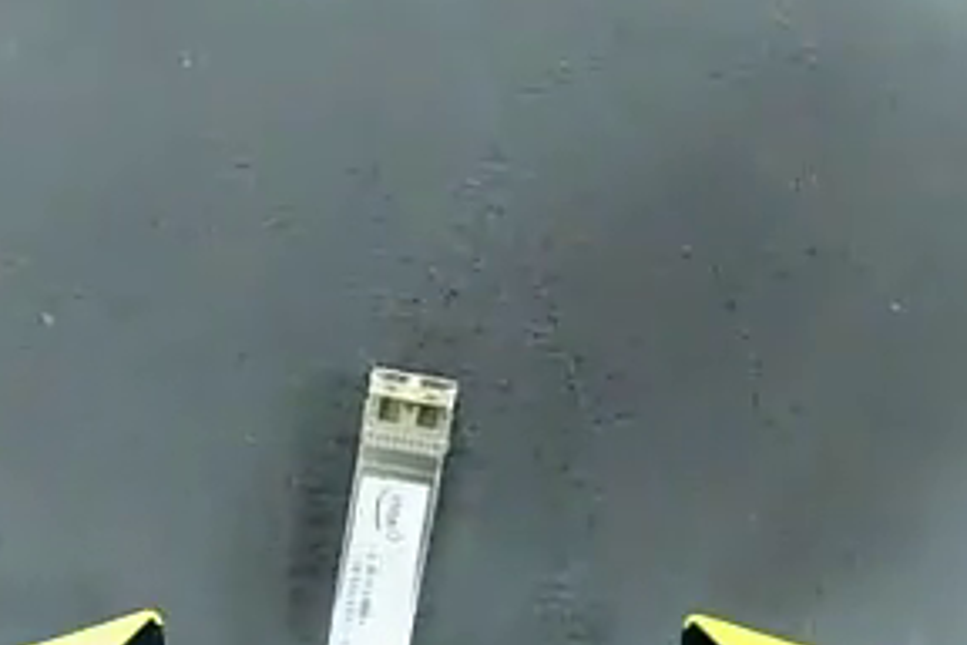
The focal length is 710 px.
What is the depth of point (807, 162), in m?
0.118
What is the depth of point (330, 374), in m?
0.119
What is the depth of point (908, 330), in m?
0.115
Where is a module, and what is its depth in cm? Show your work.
Location: (381, 559)
Opposite edges: (346, 528), (429, 542)
Size in pixels = √((429 - 346)² + (542 - 528)²) = 84 px
Real size ≈ 1.3 cm
Distance = focal length · real size / size in pixels = 710 · 1.3 / 84 = 11.0 cm
